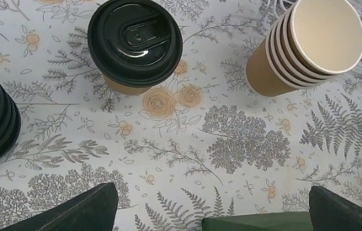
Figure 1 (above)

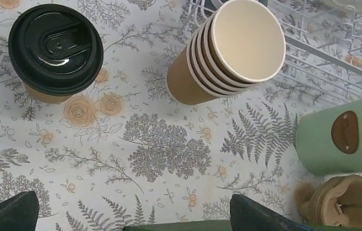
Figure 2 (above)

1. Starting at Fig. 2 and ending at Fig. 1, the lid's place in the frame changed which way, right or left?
right
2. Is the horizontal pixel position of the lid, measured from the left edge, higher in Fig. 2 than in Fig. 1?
no
